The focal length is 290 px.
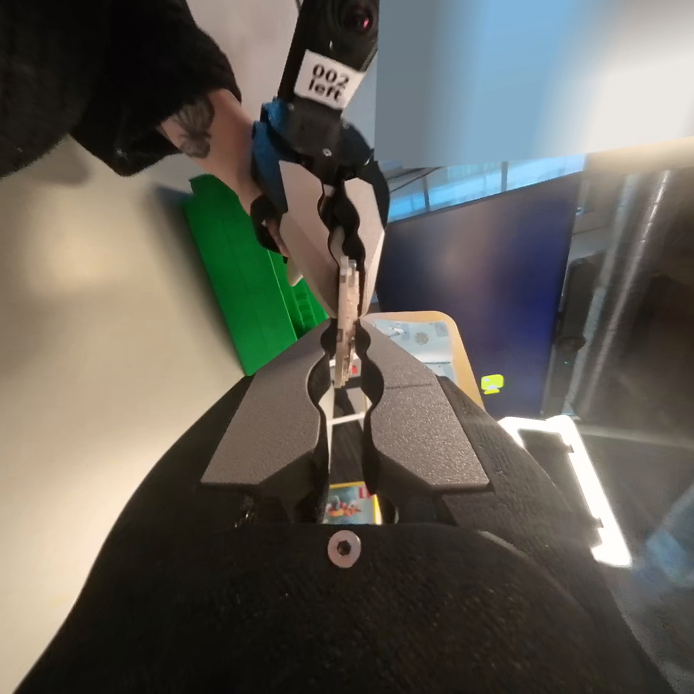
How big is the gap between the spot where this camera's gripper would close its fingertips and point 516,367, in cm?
204.4

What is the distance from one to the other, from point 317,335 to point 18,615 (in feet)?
0.807

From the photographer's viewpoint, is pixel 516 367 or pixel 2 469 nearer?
pixel 2 469

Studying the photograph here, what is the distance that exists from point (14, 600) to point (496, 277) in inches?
68.46

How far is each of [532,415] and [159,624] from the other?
2.561 m

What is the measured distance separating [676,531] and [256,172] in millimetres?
3719

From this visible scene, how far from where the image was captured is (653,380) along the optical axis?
266.1cm

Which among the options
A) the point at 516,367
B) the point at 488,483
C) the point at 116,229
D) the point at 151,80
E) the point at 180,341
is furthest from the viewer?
the point at 516,367

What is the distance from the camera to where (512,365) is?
187.2 centimetres

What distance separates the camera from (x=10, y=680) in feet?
0.529

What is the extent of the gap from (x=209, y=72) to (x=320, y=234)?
0.558ft

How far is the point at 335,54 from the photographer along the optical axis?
0.560 ft

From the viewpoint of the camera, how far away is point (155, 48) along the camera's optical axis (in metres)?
0.197

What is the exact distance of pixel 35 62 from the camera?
11.6 centimetres

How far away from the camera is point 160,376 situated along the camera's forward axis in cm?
29.9

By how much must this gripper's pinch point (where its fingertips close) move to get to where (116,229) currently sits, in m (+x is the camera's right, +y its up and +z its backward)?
(-0.223, 0.100, -0.129)

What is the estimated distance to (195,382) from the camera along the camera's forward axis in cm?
34.5

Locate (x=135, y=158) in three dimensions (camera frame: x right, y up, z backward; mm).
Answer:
(-183, 163, -252)

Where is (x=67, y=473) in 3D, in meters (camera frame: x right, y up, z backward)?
(-0.198, -0.089, -0.206)

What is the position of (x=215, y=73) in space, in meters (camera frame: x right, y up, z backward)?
(-0.097, 0.202, -0.215)

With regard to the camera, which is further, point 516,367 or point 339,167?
point 516,367

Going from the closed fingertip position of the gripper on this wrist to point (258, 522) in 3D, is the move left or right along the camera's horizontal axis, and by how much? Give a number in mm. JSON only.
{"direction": "left", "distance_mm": 17}

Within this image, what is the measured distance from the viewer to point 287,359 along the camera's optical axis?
0.342 ft

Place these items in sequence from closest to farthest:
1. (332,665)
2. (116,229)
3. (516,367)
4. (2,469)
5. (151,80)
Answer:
(332,665), (2,469), (151,80), (116,229), (516,367)

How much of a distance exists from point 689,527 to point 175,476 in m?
3.565

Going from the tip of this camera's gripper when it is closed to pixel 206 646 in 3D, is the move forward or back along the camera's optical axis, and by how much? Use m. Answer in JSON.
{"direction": "back", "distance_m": 0.113}

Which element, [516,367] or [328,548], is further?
[516,367]
